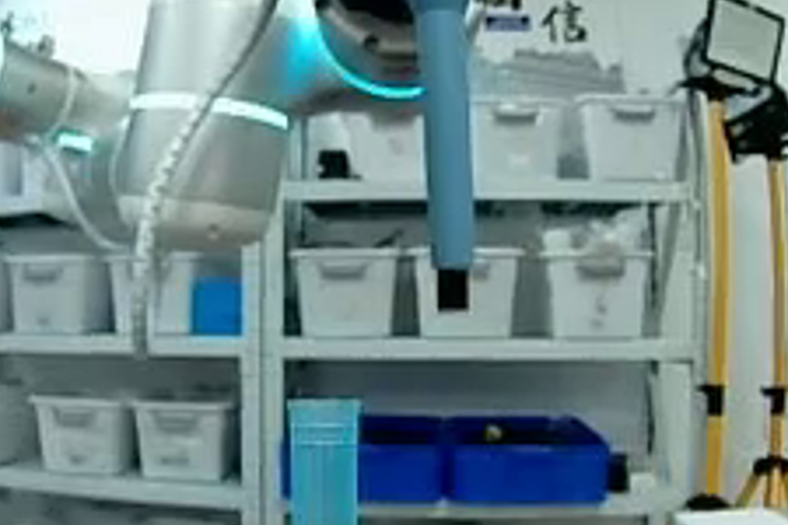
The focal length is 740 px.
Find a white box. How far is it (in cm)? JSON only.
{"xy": [341, 281], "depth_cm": 193.2}
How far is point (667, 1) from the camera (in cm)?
226.4
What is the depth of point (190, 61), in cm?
41.1
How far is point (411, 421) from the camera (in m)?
2.352
